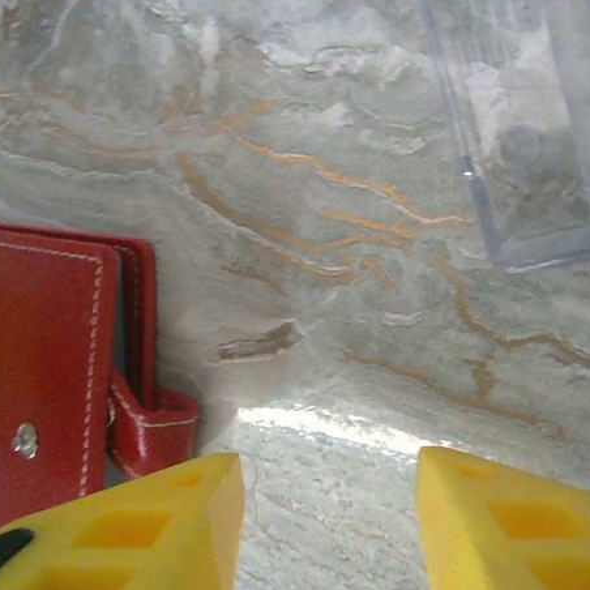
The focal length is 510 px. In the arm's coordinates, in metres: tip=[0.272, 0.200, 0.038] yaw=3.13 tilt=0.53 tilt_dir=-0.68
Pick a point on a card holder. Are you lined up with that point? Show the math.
Card holder: at (54, 394)
Going straight down, the gripper lands at: (373, 425)
Gap right in the picture ≈ -0.073 m
Gap up in the picture ≈ 0.005 m
Picture right, in the arm's axes = (cos(yaw), sin(yaw)) = (cos(3.13), sin(3.13)) = (-1.000, 0.012)
Picture up, in the arm's axes = (-sin(yaw), cos(yaw)) = (-0.012, -1.000)
Move = gap right × picture right + gap up × picture up = -0.073 × (-1.000, 0.012) + 0.005 × (-0.012, -1.000) = (0.073, -0.006) m
New position = tip + move = (0.272, 0.200) + (0.073, -0.006) = (0.345, 0.194) m
Length of the move = √(0.073² + (-0.006)²) = 0.073 m
Lined up (within 0.02 m)? 0.073 ≥ 0.02, so no
